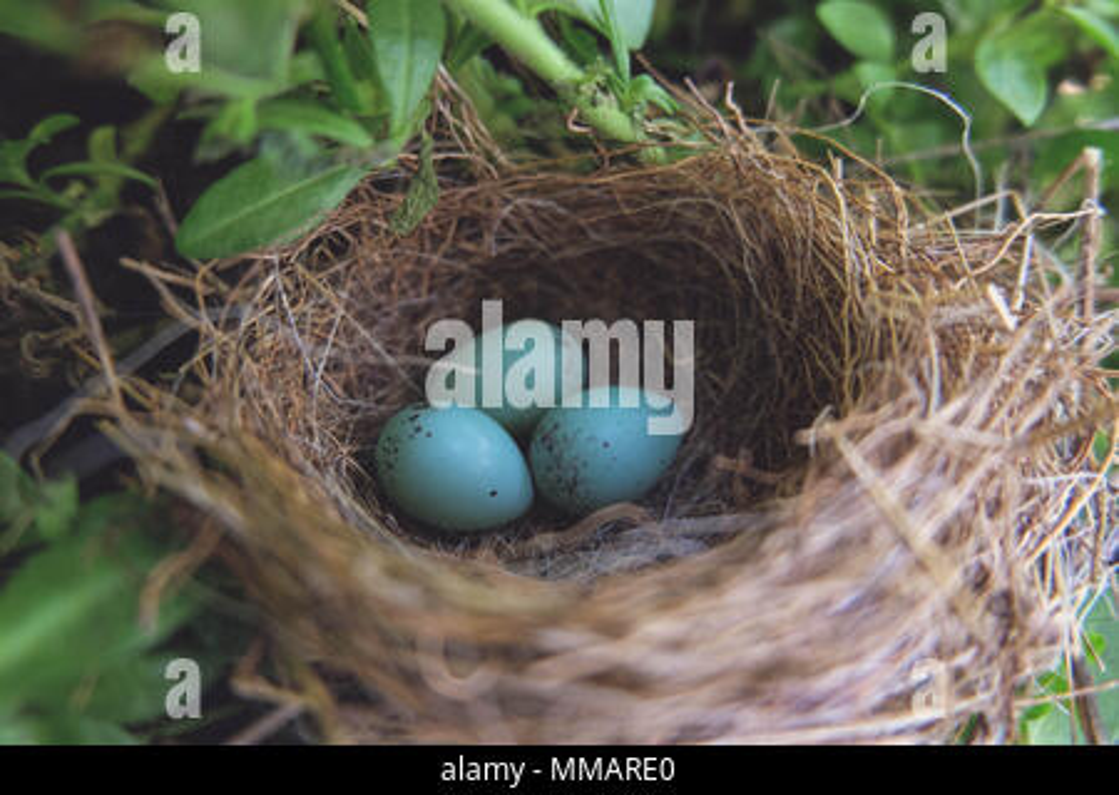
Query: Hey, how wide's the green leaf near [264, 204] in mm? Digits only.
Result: 12
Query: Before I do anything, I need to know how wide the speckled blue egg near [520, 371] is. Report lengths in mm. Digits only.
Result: 20
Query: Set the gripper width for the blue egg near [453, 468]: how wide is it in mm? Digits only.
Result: 20
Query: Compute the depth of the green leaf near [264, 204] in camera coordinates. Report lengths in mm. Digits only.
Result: 189
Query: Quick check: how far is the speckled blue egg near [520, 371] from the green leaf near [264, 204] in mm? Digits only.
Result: 59
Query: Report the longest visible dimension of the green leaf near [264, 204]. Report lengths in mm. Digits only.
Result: 29
